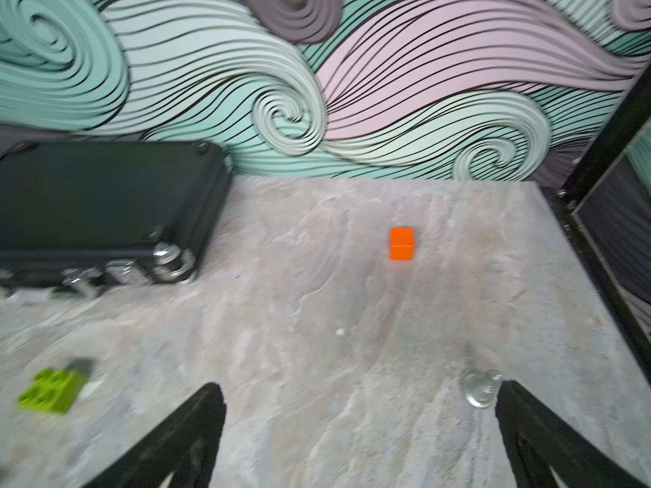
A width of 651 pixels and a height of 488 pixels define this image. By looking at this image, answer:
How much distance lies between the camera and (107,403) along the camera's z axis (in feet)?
0.928

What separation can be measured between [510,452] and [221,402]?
100mm

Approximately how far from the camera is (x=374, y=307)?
32.0 centimetres

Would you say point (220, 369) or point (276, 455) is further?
point (220, 369)

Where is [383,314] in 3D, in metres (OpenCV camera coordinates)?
(0.069, 0.076, 0.315)

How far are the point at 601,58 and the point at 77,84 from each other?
0.706 metres

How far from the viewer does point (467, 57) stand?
33.4 centimetres

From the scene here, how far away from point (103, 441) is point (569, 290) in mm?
514

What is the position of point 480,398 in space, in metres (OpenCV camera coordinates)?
(0.152, 0.140, 0.254)

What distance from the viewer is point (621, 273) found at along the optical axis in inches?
13.57

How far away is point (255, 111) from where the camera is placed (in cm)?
41.8

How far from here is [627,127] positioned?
0.330m

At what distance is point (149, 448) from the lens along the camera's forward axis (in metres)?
0.074

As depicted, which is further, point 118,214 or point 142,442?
point 118,214

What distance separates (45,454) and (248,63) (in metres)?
0.428

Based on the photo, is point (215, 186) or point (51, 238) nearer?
point (51, 238)

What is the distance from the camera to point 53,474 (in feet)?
0.835
